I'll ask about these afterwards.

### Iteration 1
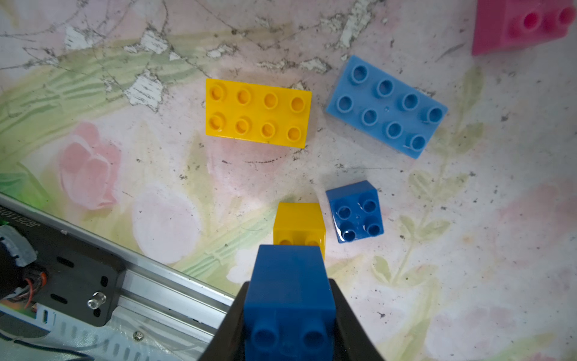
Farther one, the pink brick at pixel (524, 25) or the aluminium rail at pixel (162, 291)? aluminium rail

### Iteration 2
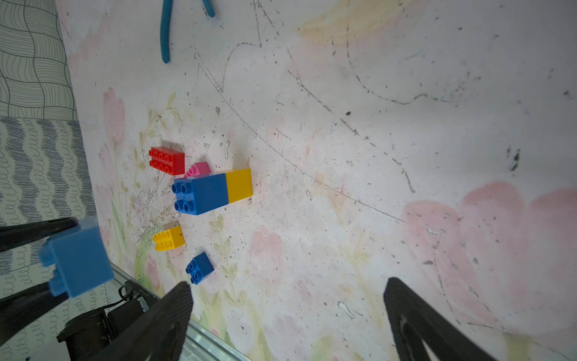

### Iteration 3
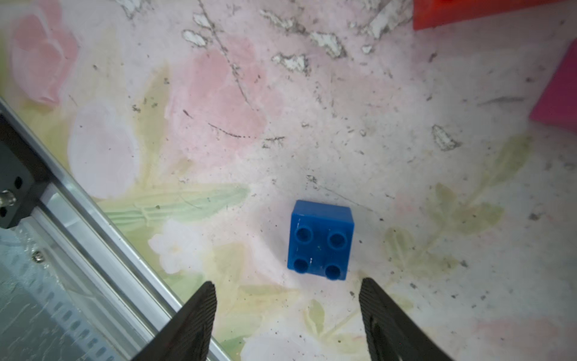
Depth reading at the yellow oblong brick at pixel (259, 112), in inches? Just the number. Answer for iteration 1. 4.8
